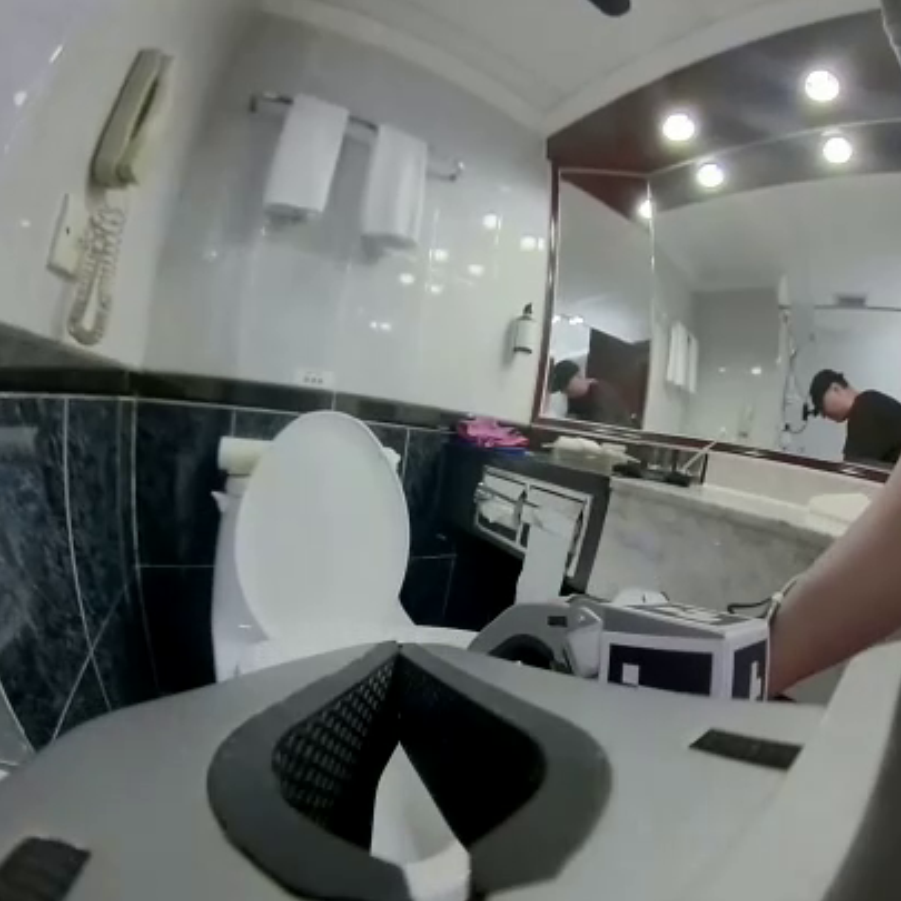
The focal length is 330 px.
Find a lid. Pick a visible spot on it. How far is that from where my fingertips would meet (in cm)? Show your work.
Where the fingertips would meet: pixel (425, 629), depth: about 11.0 cm
Lid: pixel (323, 519), depth: about 65.3 cm
Ahead = object depth - fingertip depth = 65.3 - 11.0 = 54.3 cm
Right of the fingertips: about -16.5 cm
Down from the fingertips: about 3.5 cm
Distance = sqrt(ahead^2 + right^2 + down^2) = sqrt(54.3^2 + (-16.5)^2 + 3.5^2) = 56.9 cm
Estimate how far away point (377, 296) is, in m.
0.825
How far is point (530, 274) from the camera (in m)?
1.029
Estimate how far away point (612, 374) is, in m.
1.046
